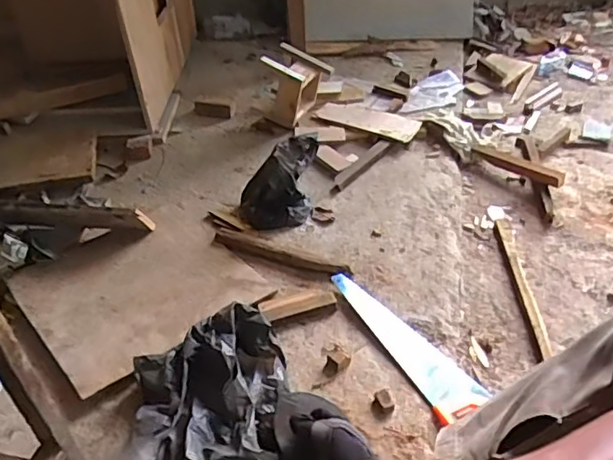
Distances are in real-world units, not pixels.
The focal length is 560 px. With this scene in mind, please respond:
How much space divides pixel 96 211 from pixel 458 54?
4.216 ft

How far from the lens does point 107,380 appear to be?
0.896 m

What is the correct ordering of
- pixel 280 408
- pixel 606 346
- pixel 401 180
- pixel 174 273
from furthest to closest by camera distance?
pixel 401 180 → pixel 174 273 → pixel 280 408 → pixel 606 346

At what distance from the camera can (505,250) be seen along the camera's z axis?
1.164 m

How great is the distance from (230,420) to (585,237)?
2.781 ft

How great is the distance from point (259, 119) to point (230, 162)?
182mm

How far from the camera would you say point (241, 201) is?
1238mm

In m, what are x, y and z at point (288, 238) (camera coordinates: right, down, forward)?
(-0.037, 0.018, 1.175)

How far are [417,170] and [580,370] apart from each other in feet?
2.590

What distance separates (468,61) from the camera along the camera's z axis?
181.4cm

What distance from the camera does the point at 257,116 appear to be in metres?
1.549

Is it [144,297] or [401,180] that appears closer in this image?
[144,297]

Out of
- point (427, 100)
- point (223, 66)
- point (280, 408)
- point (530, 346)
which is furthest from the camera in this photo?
point (223, 66)

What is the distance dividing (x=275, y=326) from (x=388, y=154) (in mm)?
585

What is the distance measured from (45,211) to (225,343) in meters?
0.530

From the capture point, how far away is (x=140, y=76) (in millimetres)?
1464

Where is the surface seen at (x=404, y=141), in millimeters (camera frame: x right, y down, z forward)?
(247, -224, 1418)

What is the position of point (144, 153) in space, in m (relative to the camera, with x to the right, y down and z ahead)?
(-0.411, -0.195, 1.433)

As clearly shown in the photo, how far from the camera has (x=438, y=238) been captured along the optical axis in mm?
1167

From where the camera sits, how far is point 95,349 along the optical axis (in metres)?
0.950

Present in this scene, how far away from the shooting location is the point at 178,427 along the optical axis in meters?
0.790

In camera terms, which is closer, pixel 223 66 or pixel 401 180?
pixel 401 180

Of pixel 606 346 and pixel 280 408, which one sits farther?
pixel 280 408
